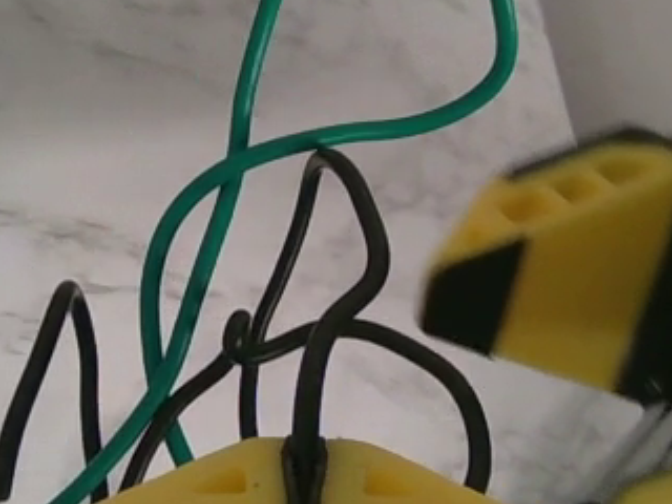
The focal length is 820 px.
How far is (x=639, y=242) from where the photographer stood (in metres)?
0.173

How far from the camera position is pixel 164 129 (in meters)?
0.348

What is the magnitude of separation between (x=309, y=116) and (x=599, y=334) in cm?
27.0

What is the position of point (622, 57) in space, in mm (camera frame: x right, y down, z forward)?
(254, -173, 734)

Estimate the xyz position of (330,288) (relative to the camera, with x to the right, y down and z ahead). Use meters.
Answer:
(-0.003, 0.018, 0.415)

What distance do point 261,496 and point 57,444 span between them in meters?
0.229

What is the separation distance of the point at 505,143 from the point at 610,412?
233 mm

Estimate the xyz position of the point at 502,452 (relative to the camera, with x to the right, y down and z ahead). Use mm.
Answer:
(104, 125, 519)

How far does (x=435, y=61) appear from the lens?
0.542m

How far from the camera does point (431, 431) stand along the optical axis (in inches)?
18.22

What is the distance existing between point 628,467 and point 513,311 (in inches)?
21.98

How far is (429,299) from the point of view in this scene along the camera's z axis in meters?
0.162

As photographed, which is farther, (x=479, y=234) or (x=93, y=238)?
(x=93, y=238)

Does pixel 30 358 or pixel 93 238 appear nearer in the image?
pixel 30 358

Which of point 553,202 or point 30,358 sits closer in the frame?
point 553,202

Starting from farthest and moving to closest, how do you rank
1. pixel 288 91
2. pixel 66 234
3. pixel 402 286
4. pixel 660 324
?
pixel 402 286, pixel 288 91, pixel 66 234, pixel 660 324

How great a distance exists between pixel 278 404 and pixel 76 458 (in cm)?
10.7

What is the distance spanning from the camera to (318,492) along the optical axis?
0.079 meters

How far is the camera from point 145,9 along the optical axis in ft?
1.151

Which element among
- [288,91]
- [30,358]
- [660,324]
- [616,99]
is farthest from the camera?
[616,99]

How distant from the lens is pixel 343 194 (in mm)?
438

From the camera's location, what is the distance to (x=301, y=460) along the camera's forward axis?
0.281 ft

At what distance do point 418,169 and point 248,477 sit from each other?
42.9cm
